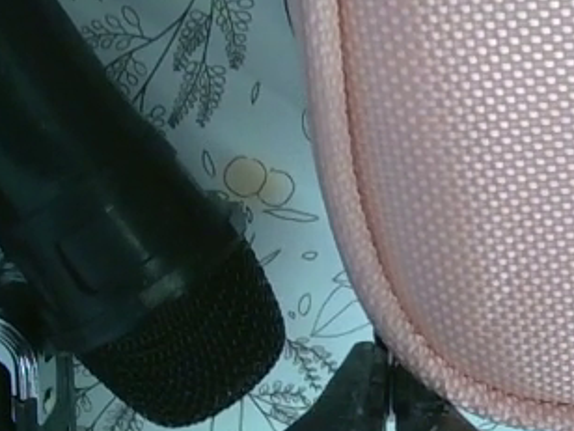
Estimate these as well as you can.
Which one is deeper in the image, pixel (112, 411) or pixel (54, 30)?
Looks like pixel (112, 411).
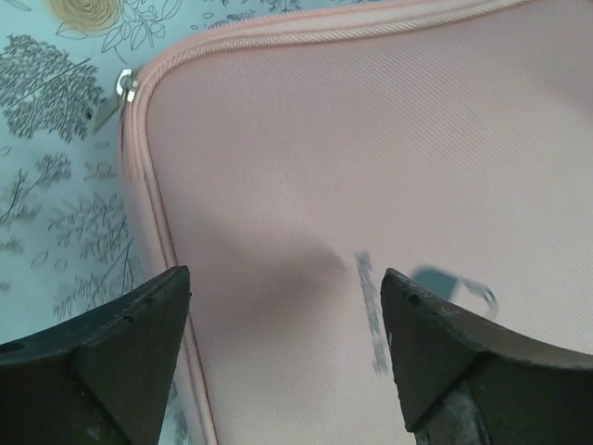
Which one is deeper in the image, pixel (89, 161) or pixel (212, 46)?
Looks like pixel (89, 161).
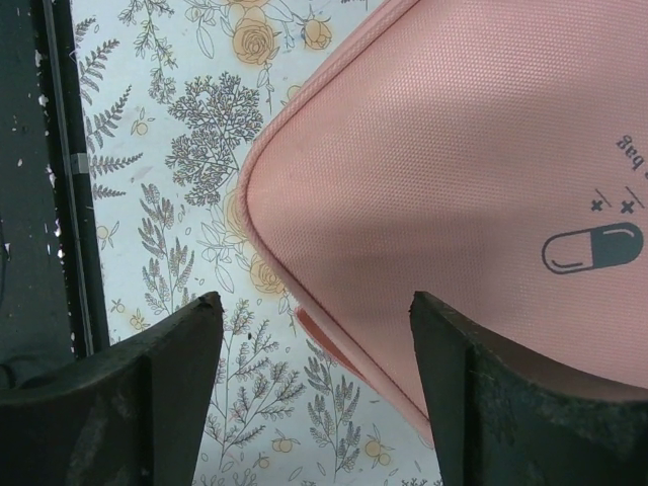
Which one is deeper in the image, pixel (325, 418) or pixel (423, 54)?
Looks like pixel (325, 418).
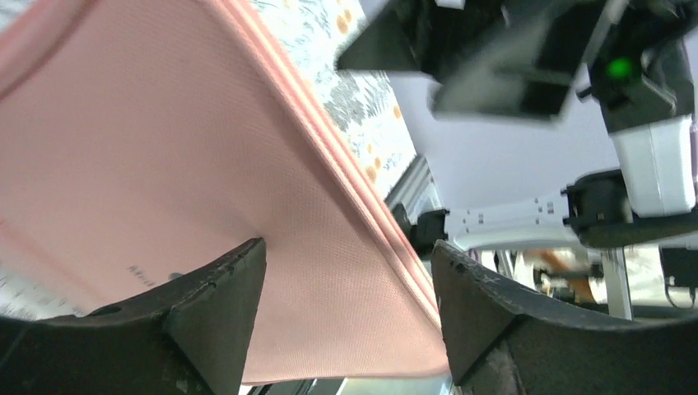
Which one is deeper in the image, pixel (131, 45) or pixel (416, 145)?
Looks like pixel (416, 145).
